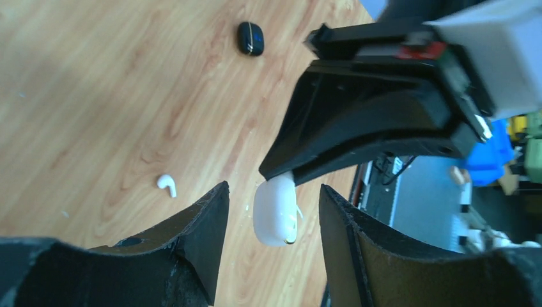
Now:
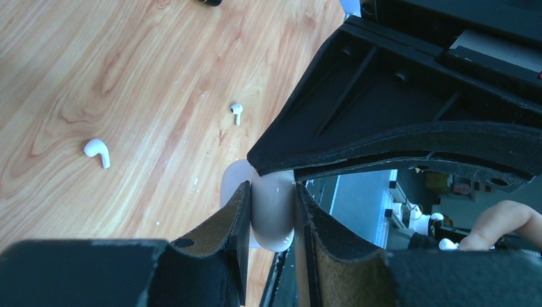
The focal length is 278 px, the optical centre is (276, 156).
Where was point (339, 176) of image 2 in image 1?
[395, 200]
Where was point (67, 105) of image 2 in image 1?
[146, 149]
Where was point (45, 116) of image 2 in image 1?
[131, 159]
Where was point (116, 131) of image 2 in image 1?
[180, 167]
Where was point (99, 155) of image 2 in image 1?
[168, 187]
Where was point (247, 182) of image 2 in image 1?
moved
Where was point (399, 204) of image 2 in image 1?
[476, 230]
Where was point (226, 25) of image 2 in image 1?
[269, 70]
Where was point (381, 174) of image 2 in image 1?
[448, 197]
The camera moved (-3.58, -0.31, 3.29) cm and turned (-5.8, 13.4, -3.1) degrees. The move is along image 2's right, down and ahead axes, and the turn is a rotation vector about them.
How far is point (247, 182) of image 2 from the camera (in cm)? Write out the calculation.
Match in image 1: it moved, so can't triangulate
Depth by eye ≈ 14.7 cm
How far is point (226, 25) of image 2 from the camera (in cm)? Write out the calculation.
Match in image 1: (269, 70)
Lens distortion: small
Without the rotation = (269, 70) rotated by (5.8, -13.4, 3.1) degrees = (207, 32)
Disparity in x = 207 − 226 = -19 px
Pixels from centre = 207 − 276 = -69 px
Depth = (focal length × move right − pixels from centre × move ahead) ÷ disparity = (278 × (-3.58) − (-69) × 3.29) ÷ (-19) = (-995.24 − (-227.01)) ÷ (-19) = -768.23 ÷ (-19) = 40.4 cm
